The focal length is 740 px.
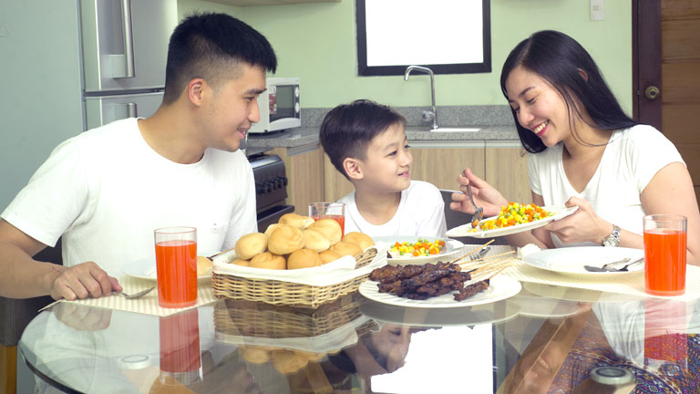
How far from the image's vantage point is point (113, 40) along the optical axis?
9.25 ft

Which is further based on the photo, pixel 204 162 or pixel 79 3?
pixel 79 3

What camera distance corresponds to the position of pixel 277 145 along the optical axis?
3.82m

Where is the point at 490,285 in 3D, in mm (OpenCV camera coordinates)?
(249, 156, 1312)

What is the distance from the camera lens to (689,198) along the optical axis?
174cm

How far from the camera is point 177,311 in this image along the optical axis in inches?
50.0

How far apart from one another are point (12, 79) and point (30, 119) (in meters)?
0.16

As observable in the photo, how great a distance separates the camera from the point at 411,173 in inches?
157

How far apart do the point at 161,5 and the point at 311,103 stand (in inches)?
73.1

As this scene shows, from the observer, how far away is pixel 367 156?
2.31 meters

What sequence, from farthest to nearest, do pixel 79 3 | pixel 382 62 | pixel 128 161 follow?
pixel 382 62 > pixel 79 3 > pixel 128 161

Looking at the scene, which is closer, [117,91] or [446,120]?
[117,91]

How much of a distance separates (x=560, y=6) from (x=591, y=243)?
2.79 meters

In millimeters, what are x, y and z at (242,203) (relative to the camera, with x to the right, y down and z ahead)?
(-287, 18, 1988)

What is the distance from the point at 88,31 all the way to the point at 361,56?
2.25 m

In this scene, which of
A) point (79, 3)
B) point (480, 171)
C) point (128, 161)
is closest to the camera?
point (128, 161)

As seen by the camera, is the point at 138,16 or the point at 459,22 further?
the point at 459,22

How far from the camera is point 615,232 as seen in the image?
166 cm

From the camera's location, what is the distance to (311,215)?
1.62 meters

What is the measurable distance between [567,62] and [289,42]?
3142 millimetres

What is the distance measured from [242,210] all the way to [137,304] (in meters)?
0.69

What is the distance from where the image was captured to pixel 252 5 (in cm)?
488

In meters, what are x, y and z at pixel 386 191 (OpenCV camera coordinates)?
(0.11, -0.02, 2.29)
